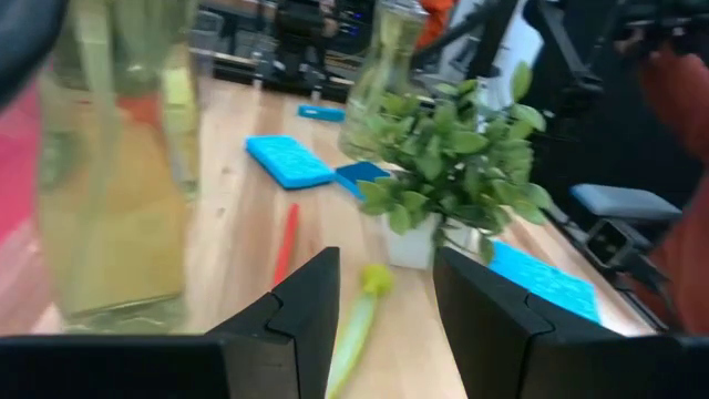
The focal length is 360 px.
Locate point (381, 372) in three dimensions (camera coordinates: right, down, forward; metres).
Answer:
(0.016, 0.111, 0.234)

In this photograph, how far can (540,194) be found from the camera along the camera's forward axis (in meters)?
0.24

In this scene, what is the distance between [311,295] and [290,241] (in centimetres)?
25.0

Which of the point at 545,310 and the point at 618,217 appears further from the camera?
the point at 618,217

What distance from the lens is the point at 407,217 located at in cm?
25.4

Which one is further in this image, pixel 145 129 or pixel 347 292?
pixel 347 292

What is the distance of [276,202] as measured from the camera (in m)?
0.37

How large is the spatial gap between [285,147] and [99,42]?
0.991 ft

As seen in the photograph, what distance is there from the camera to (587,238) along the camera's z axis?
41.9cm

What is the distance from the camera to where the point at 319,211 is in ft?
1.22

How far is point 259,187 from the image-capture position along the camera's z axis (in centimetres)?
38.0

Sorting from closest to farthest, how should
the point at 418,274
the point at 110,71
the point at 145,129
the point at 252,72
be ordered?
the point at 110,71, the point at 145,129, the point at 418,274, the point at 252,72

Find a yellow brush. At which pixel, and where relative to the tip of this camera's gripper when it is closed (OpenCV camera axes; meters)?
(360, 323), offset (-0.007, 0.066, 0.145)

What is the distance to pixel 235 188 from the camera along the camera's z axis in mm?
367

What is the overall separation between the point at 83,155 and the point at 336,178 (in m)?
0.29

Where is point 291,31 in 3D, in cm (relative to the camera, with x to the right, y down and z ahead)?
(-11.6, -30.5, 63.5)

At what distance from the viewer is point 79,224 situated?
0.17 meters
